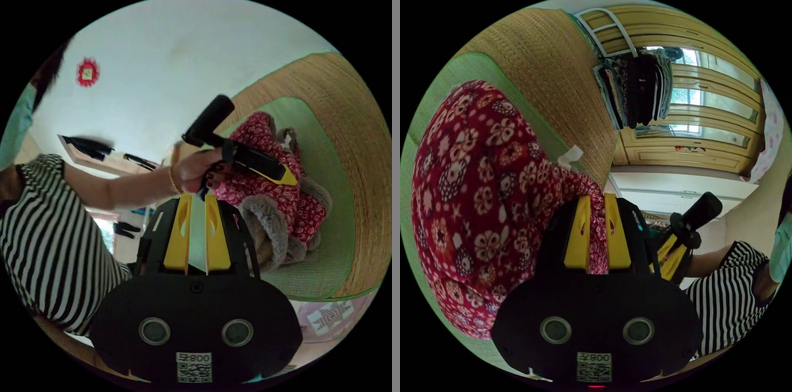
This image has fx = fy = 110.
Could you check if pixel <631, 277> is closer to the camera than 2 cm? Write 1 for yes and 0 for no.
0

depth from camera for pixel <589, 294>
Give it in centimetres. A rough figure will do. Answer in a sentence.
Looking through the camera, pixel <589, 294> is about 4 cm away.

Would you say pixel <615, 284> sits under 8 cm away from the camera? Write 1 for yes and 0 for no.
1

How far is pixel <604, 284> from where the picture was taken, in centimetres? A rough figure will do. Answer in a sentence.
Measured from the camera, pixel <604, 284> is 5 cm away.

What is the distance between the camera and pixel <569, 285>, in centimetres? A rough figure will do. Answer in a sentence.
From where the picture was taken, pixel <569, 285> is about 5 cm away.

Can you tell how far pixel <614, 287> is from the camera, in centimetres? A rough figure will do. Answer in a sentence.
The z-distance from the camera to pixel <614, 287> is 5 cm.

